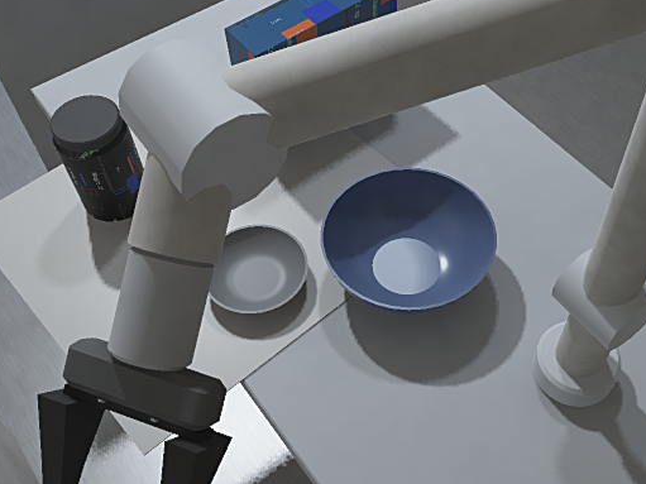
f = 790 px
the spot at pixel (424, 113) camera depth ... 1048 mm
farther item, the bowl seen at (408, 240) vs the spot at pixel (38, 139) ... The spot at pixel (38, 139)
depth to the jar seen at (99, 156) ... 870 mm
Distance (the bowl seen at (408, 240), the spot at pixel (424, 113)) ... 215 mm
lens-to-spot at pixel (20, 345) distance ... 1778 mm
farther from viewpoint the spot at pixel (344, 368) vs the spot at pixel (298, 52) ... The spot at pixel (344, 368)
the jar seen at (99, 156) to the spot at pixel (20, 345) straight line ... 1054 mm
the spot at pixel (90, 87) z distance from camera ... 1110 mm
